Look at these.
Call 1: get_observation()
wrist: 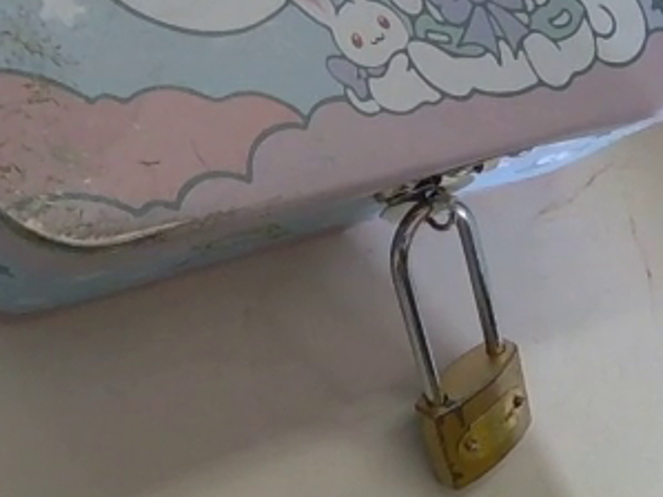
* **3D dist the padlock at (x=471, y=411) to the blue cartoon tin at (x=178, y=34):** 11.2 centimeters
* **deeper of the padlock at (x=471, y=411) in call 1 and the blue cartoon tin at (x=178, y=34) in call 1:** the padlock
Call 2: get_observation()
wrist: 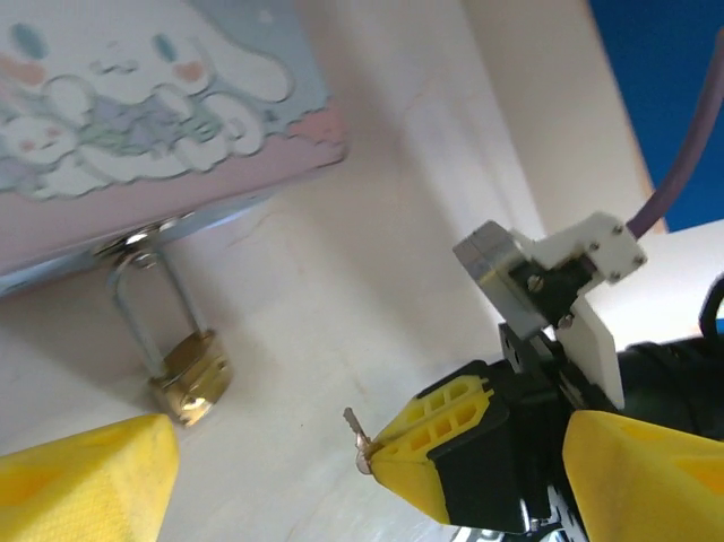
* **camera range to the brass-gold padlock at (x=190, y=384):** 16.0 centimeters
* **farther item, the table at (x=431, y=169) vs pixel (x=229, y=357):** the table at (x=431, y=169)
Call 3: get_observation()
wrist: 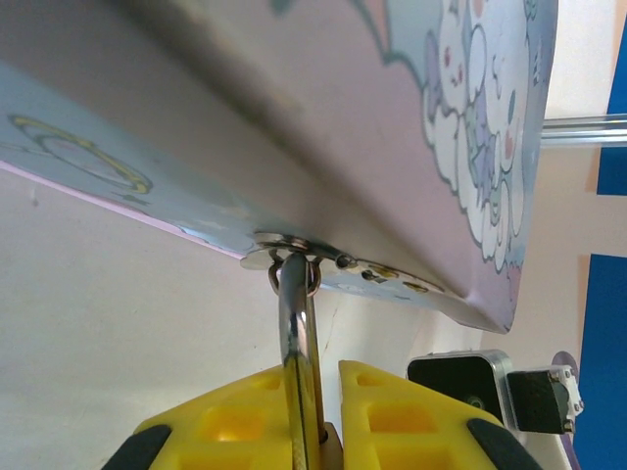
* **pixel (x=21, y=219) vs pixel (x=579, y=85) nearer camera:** pixel (x=21, y=219)
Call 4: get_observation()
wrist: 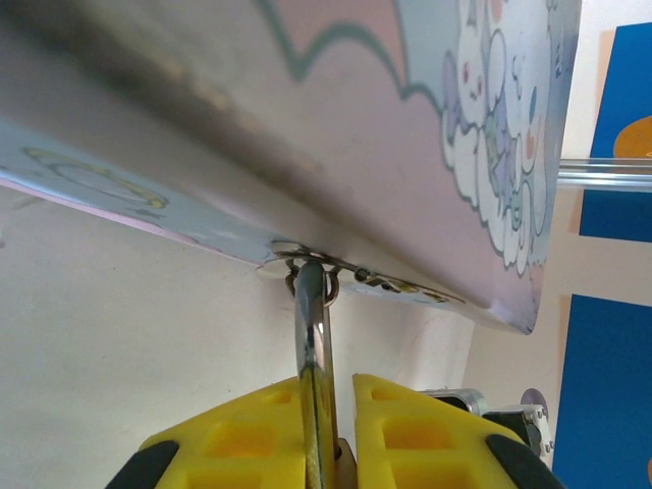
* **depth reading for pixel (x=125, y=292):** 9.7 centimeters
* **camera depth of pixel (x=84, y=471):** 9.4 centimeters
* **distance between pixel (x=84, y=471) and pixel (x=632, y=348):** 70.3 centimeters
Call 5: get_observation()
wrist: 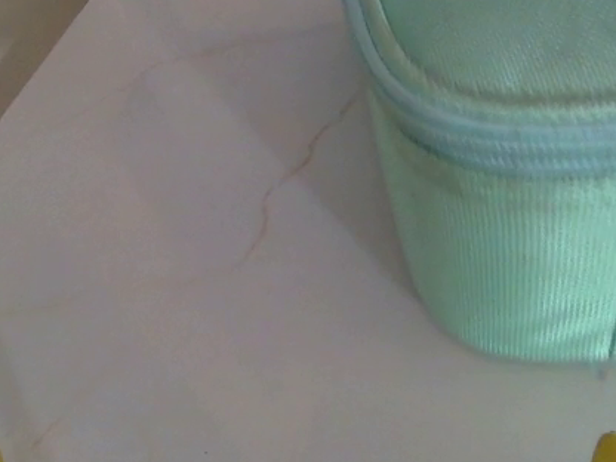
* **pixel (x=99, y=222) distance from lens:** 25.5 centimeters
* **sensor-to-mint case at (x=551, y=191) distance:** 11.9 centimeters
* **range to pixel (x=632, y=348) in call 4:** 57.6 centimeters
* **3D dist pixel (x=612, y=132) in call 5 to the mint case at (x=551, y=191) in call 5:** 1.5 centimeters
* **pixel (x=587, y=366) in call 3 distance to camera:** 54.7 centimeters
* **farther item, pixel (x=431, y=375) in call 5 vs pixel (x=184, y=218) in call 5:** pixel (x=184, y=218) in call 5
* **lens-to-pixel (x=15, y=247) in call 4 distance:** 7.6 centimeters
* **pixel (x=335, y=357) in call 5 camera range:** 18.7 centimeters
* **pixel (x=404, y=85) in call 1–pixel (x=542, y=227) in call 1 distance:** 11.3 centimeters
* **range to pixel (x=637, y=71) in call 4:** 55.3 centimeters
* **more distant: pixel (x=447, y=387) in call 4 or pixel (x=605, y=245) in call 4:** pixel (x=605, y=245) in call 4
